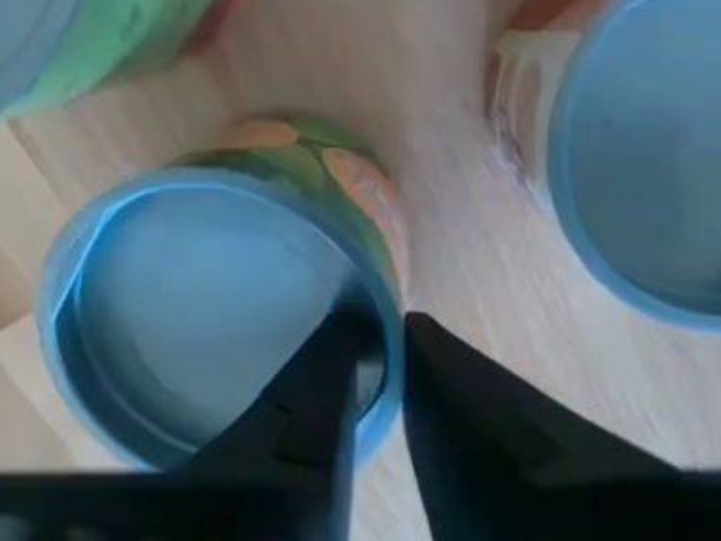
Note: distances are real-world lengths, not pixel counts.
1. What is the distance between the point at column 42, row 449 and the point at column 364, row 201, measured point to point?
Approx. 13.2 inches
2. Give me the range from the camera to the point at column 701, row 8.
Approx. 3.8 inches
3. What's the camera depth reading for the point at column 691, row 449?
Approx. 7.2 inches
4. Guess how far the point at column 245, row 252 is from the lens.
Approx. 4.1 inches
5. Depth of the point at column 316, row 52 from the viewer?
Approx. 5.7 inches
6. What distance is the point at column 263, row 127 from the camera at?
Approx. 5.6 inches
